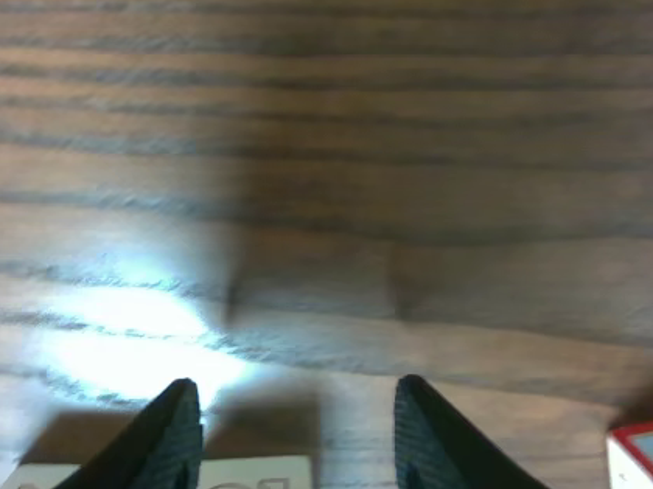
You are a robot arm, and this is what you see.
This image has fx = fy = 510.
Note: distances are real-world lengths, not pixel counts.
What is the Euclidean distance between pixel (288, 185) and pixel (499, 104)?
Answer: My estimate is 4.6 centimeters.
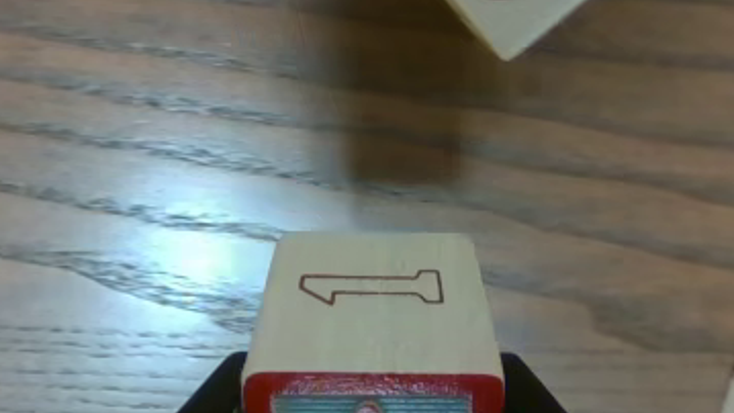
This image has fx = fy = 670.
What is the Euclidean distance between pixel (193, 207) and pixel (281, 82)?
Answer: My estimate is 3.2 centimeters.
